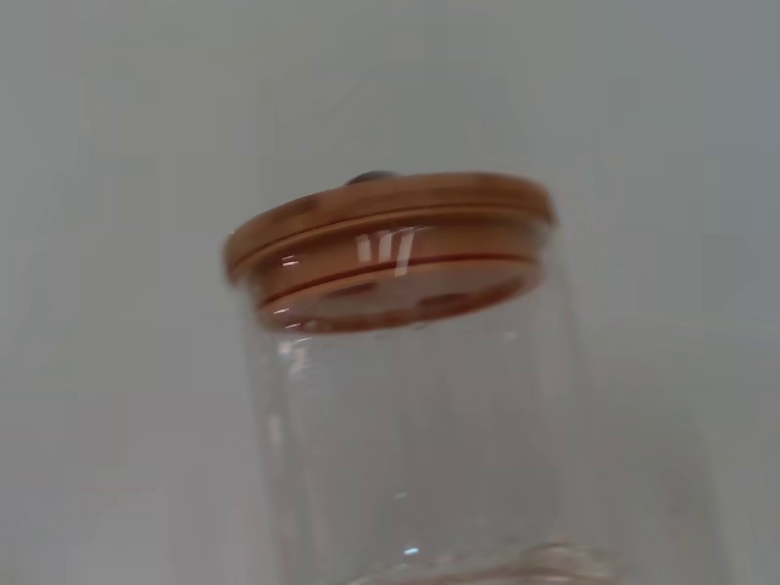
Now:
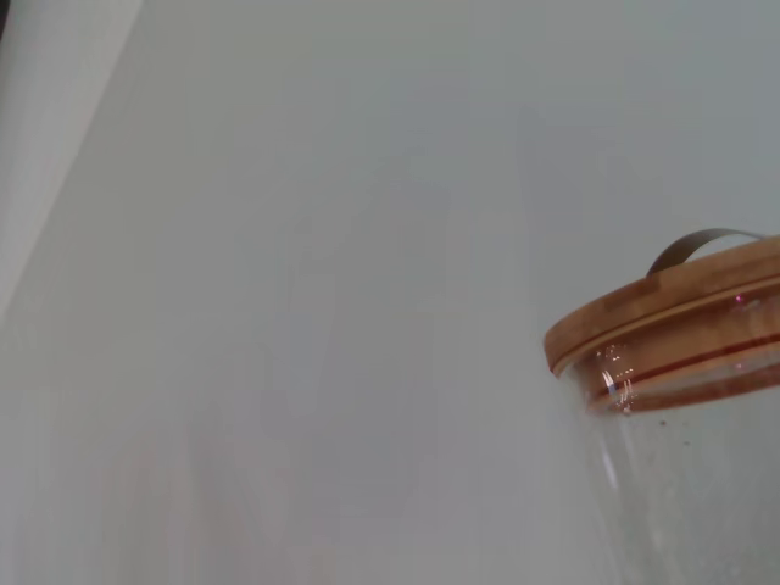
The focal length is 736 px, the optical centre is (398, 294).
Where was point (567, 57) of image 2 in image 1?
out of view
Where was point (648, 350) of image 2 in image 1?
[307, 264]
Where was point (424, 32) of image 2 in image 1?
out of view
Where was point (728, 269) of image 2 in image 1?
[378, 196]
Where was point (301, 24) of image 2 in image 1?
out of view
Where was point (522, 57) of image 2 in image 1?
out of view
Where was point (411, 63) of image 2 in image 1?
out of view
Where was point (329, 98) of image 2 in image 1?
out of view
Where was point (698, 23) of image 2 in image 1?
out of view
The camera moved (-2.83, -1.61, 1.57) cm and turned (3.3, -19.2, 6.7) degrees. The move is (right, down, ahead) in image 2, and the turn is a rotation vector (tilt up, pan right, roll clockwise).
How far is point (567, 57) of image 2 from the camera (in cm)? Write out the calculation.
In image 1: out of view, so can't triangulate
Depth: about 38.8 cm
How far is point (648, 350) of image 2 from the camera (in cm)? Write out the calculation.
In image 1: (307, 264)
Lens distortion: small
Without the rotation = (307, 264) rotated by (-3.3, 19.2, -6.7) degrees = (556, 303)
Parallax in x = 556 - 648 = -92 px
Pixels from centre = 556 - 398 = 158 px
Depth = (focal length * move right - pixels from centre * move ahead) / parallax = (736 * (-2.83) - 158 * 1.57) / (-92) = (-2082.88 - 248.06) / (-92) = -2330.94 / (-92) = 25.3 cm
